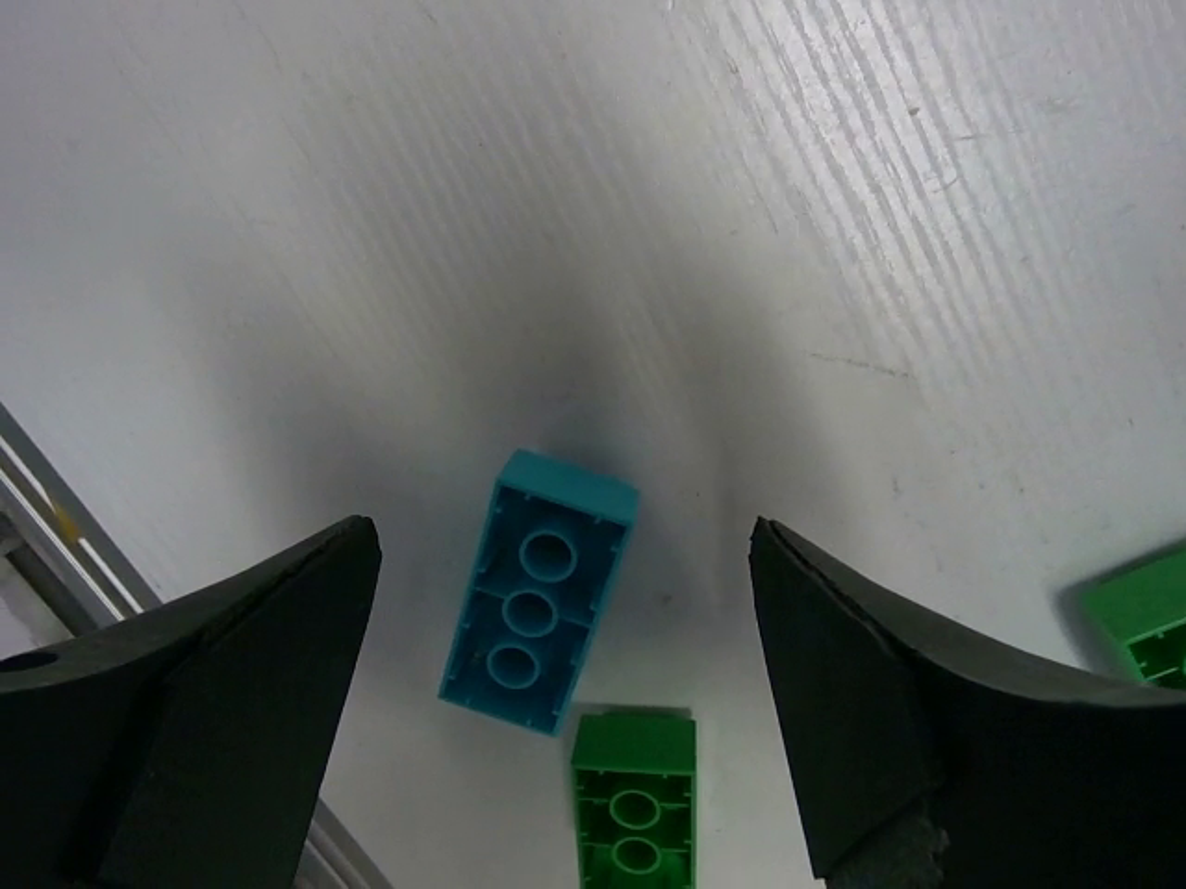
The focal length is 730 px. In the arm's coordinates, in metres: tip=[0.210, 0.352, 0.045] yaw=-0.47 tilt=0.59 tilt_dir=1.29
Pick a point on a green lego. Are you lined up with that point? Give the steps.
Green lego: pixel (636, 795)
Going straight down, the gripper lands at: (572, 513)
Gap right in the picture ≈ 0.016 m
Gap up in the picture ≈ -0.085 m
Picture right, in the arm's axes = (cos(yaw), sin(yaw)) = (cos(-0.47), sin(-0.47)) = (0.892, -0.453)
Picture up, in the arm's axes = (-sin(yaw), cos(yaw)) = (0.453, 0.892)
Move = gap right * picture right + gap up * picture up = 0.016 * (0.892, -0.453) + (-0.085) * (0.453, 0.892) = (-0.024, -0.083) m
New position = tip + move = (0.210, 0.352) + (-0.024, -0.083) = (0.186, 0.269) m
Distance to move = sqrt((-0.024)^2 + (-0.083)^2) = 0.086 m
Lined up (within 0.02 m)? 0.086 >= 0.02, so no
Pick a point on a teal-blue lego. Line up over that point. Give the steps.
Teal-blue lego: pixel (542, 593)
Going straight down, the gripper lands at: (572, 513)
Gap right in the picture ≈ -0.007 m
Gap up in the picture ≈ -0.020 m
Picture right, in the arm's axes = (cos(yaw), sin(yaw)) = (cos(-0.47), sin(-0.47)) = (0.892, -0.453)
Picture up, in the arm's axes = (-sin(yaw), cos(yaw)) = (0.453, 0.892)
Move = gap right * picture right + gap up * picture up = -0.007 * (0.892, -0.453) + (-0.020) * (0.453, 0.892) = (-0.015, -0.015) m
New position = tip + move = (0.210, 0.352) + (-0.015, -0.015) = (0.195, 0.337) m
Distance to move = sqrt((-0.015)^2 + (-0.015)^2) = 0.021 m
Lined up already (within 0.02 m)? 0.021 >= 0.02, so no
